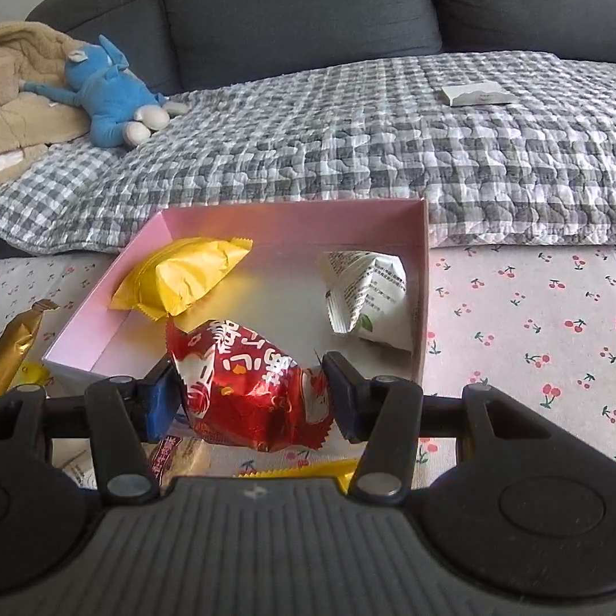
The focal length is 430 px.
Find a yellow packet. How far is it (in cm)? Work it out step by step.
Location: (189, 278)
Endpoints: (160, 248), (200, 299)
Size in pixels = sqrt((200 - 160)^2 + (299 - 248)^2) = 65 px
Physical size: about 5.3 cm
Depth = focal length * physical size / size in pixels = 430 * 5.3 / 65 = 35.1 cm
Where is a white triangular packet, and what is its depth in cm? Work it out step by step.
Location: (368, 295)
Endpoints: (367, 251), (367, 340)
Size in pixels = 340 - 251 = 89 px
Physical size: about 5.7 cm
Depth = focal length * physical size / size in pixels = 430 * 5.7 / 89 = 27.5 cm
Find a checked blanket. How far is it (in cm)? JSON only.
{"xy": [371, 144], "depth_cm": 38.2}
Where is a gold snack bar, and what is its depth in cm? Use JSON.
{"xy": [9, 357], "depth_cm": 16.1}
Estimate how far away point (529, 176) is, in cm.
30.5
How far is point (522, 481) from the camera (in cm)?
4.9
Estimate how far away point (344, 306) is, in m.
0.25
